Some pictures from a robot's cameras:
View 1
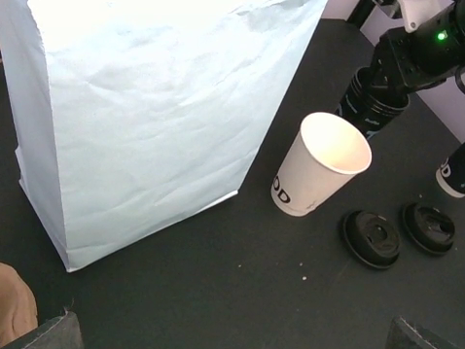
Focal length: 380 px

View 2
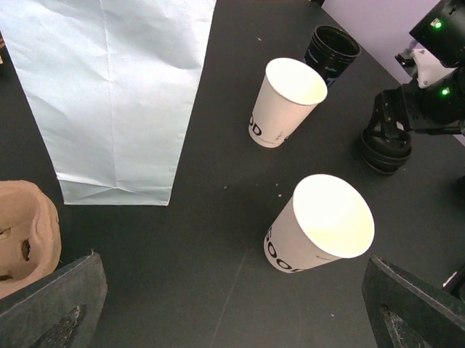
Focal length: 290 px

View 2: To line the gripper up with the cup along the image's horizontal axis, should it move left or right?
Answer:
right
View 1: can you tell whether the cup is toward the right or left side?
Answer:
right
